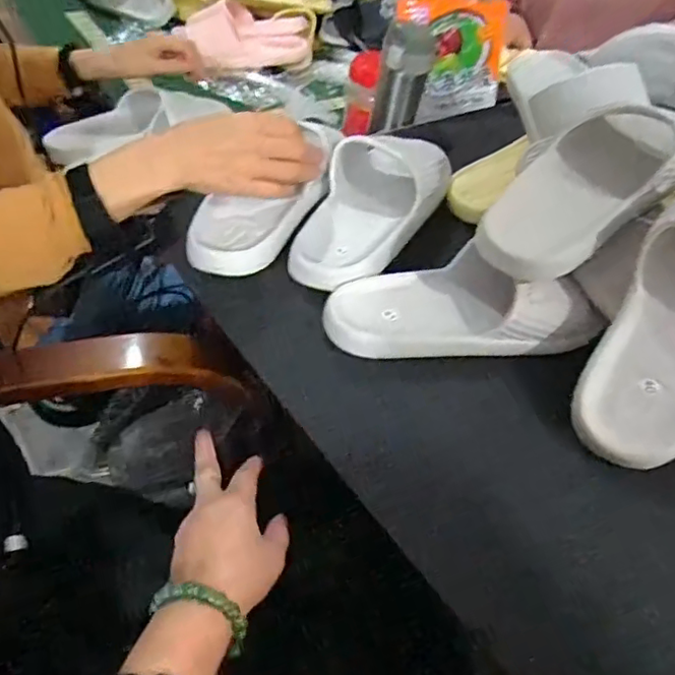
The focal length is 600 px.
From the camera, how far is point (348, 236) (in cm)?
56.0

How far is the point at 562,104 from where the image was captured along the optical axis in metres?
0.604

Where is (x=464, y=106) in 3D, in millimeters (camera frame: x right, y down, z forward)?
(190, -346, 893)

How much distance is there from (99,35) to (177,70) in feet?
1.211

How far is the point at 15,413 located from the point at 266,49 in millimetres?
768

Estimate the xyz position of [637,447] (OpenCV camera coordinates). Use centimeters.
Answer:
(20.8, 7.6, 41.2)

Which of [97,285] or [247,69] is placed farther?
[247,69]

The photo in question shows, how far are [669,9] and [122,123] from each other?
1.042 m

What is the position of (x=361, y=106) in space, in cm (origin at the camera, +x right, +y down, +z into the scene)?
(3.5, -34.0, 87.7)

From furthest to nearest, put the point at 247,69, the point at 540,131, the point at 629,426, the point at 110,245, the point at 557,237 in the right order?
the point at 247,69 > the point at 110,245 > the point at 540,131 > the point at 557,237 > the point at 629,426

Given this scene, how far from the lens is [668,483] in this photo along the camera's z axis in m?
0.428

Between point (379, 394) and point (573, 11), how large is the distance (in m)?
1.124

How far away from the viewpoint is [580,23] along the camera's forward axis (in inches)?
49.79

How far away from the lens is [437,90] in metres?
0.867

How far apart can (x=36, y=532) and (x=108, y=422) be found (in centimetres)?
27.6

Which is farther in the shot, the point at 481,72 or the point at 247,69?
the point at 247,69

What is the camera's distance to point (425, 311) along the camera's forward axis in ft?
1.635

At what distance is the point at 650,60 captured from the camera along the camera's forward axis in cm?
82.9

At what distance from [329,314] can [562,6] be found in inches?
45.45

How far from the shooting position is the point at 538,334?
47.7cm

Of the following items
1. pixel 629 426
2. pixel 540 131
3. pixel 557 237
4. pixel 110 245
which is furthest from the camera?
pixel 110 245

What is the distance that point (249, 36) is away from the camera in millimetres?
1126

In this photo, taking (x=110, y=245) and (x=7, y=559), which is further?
(x=110, y=245)
